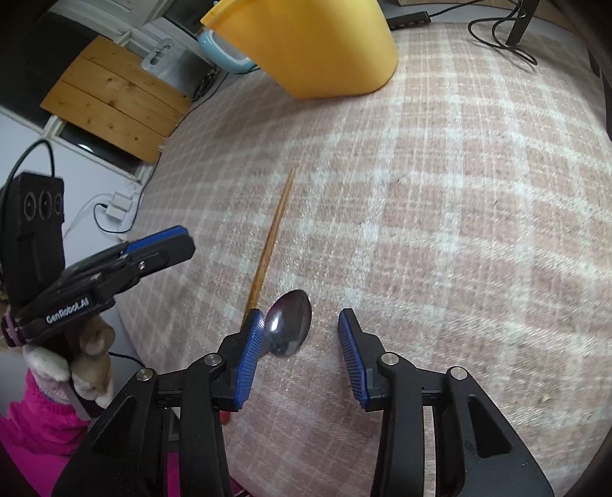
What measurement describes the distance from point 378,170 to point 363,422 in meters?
0.16

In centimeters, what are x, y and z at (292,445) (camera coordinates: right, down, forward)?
(-0.7, 12.8, 12.1)

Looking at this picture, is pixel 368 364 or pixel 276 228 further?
pixel 276 228

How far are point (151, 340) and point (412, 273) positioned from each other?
32.4 cm

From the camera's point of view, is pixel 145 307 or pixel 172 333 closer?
pixel 172 333

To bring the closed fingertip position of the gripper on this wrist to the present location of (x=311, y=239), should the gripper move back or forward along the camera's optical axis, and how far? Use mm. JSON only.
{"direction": "forward", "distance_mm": 32}

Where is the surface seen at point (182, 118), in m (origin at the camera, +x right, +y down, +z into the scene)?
(-0.348, -0.396, 0.537)

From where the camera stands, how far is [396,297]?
119 mm

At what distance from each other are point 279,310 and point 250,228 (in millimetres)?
89

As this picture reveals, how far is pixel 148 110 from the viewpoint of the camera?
46.4 centimetres

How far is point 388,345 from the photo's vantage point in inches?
4.46

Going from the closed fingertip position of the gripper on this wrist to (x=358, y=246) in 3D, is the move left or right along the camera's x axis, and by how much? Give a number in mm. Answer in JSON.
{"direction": "right", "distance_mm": 33}

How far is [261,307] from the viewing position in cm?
16.9

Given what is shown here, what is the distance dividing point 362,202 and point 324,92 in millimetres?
132

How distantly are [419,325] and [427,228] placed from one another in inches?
2.10

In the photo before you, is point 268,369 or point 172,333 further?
point 172,333

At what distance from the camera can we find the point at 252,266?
0.19 metres

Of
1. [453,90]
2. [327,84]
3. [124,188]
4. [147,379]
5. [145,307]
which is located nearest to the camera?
[147,379]

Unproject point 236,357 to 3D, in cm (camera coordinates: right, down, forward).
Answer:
(-2.5, 3.9, 8.1)

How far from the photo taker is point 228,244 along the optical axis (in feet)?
0.70

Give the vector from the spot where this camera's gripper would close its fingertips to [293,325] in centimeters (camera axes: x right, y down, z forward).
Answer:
(-0.7, 0.6, 0.8)

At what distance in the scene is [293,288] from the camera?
0.518 feet

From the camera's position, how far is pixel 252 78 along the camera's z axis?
1.102ft

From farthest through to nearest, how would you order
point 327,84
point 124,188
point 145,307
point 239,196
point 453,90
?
point 124,188
point 145,307
point 239,196
point 327,84
point 453,90

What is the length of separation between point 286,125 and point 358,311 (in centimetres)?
19.8

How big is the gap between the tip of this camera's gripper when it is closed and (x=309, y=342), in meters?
0.02

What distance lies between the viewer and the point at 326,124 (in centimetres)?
18.8
